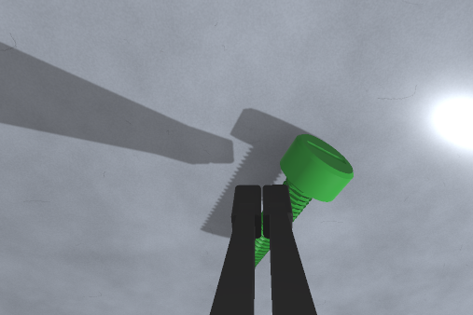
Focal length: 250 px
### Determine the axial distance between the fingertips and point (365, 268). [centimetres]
Approx. 2.6 cm.

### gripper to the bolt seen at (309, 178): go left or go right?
Hmm, right.

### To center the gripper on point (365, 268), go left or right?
Right, I think.

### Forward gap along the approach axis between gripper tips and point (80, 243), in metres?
About 0.023 m along the axis.

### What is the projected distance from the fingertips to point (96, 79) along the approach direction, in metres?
About 0.022 m along the axis.

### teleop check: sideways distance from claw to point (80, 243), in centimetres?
11.2 cm left or so.

